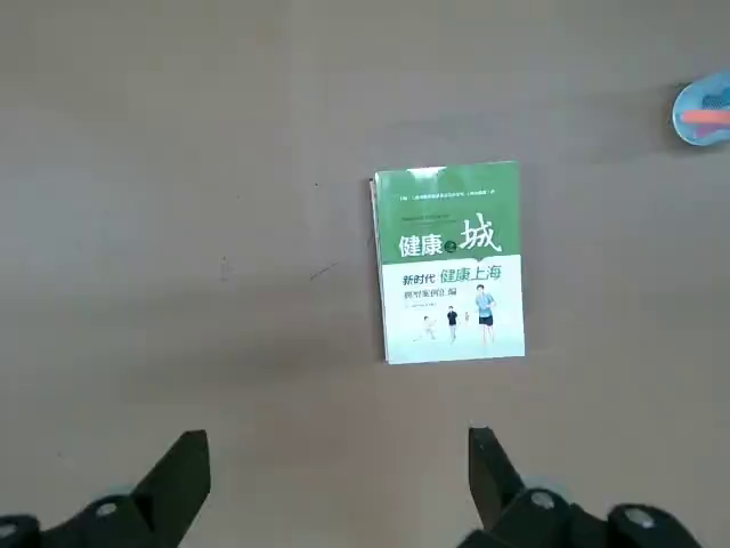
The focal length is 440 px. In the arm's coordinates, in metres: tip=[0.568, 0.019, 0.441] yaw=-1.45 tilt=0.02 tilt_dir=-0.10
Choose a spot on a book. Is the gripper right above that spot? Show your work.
Book: at (447, 222)
Going straight down, the gripper lands at: (360, 284)
Gap right in the image ≈ 0.107 m
Gap up in the image ≈ 0.081 m
Image right, in the arm's axes = (cos(yaw), sin(yaw)) = (cos(-1.45), sin(-1.45)) = (0.121, -0.993)
Image up, in the arm's axes = (-sin(yaw), cos(yaw)) = (0.993, 0.121)
Move = gap right × image right + gap up × image up = 0.107 × (0.121, -0.993) + 0.081 × (0.993, 0.121) = (0.093, -0.096) m
Goal = tip + move = (0.568, 0.019) + (0.093, -0.096) = (0.661, -0.077) m
Distance to move = √(0.093² + (-0.096)²) = 0.134 m
Lined up (within 0.02 m)? 0.134 ≥ 0.02, so no
